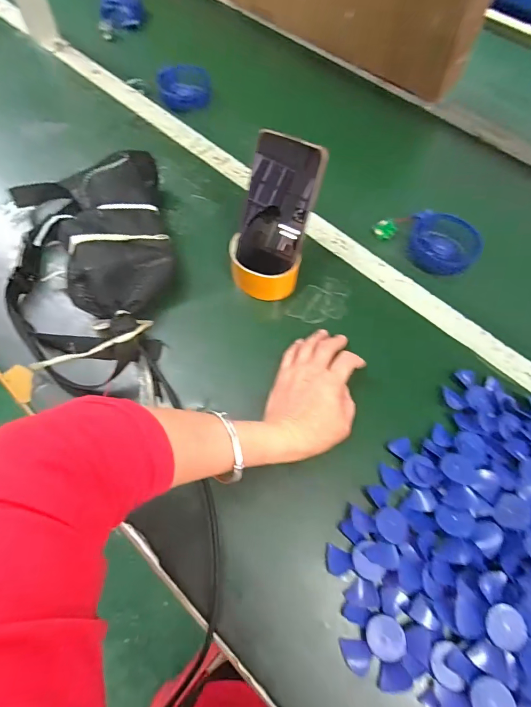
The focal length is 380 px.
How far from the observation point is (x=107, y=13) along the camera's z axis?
2.445ft

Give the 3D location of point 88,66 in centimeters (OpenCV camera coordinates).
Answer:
(-30.7, -49.6, 65.9)

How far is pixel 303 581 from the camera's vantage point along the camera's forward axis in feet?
1.150

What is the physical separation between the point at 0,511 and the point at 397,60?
82.4 cm

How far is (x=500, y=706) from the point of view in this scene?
0.286 meters

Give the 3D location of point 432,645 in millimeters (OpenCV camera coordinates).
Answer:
(139, 245, 316)

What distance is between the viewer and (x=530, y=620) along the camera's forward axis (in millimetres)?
306

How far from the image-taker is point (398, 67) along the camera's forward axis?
2.160 ft

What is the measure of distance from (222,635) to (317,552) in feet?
0.354

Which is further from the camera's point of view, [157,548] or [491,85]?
[491,85]

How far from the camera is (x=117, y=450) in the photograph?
238 mm

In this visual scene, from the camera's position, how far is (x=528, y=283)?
0.795 meters

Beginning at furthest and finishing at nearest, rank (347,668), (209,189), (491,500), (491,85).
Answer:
(491,85) → (209,189) → (491,500) → (347,668)

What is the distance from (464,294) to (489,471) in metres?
0.664

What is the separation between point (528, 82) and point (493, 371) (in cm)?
66.4

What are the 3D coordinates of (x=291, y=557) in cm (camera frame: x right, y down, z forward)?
(2.5, 19.5, 36.2)

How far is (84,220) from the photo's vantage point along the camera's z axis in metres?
0.431

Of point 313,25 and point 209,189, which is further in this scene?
point 313,25

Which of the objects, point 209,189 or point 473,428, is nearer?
point 473,428

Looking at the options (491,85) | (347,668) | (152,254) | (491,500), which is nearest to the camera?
(347,668)

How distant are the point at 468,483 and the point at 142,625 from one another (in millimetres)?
871

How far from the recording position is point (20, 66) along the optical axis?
2.160 ft

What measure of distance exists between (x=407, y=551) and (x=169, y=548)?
22.1 centimetres
